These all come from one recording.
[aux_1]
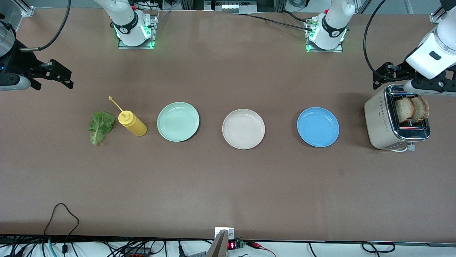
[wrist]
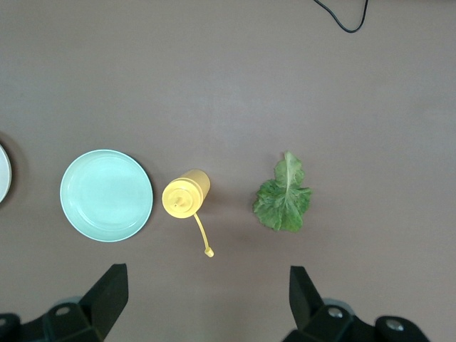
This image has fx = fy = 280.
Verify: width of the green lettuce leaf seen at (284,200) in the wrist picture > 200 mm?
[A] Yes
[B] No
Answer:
[B]
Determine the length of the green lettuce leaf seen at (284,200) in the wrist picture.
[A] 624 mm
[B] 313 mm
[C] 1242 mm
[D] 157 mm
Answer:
[D]
